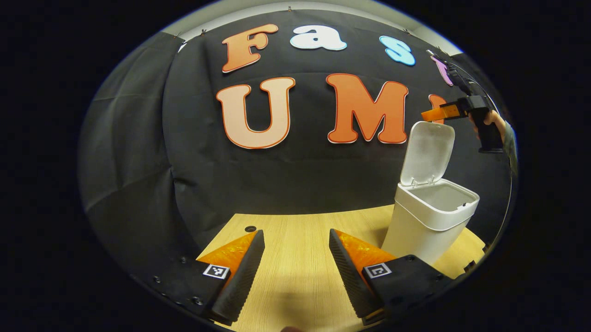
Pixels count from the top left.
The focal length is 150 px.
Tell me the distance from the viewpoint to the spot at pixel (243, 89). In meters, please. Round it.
0.51
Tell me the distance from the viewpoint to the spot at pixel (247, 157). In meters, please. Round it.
0.61
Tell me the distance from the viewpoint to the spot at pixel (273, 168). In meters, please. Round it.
0.62
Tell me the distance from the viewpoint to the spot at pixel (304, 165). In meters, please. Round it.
0.61
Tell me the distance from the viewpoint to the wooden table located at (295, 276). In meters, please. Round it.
0.32
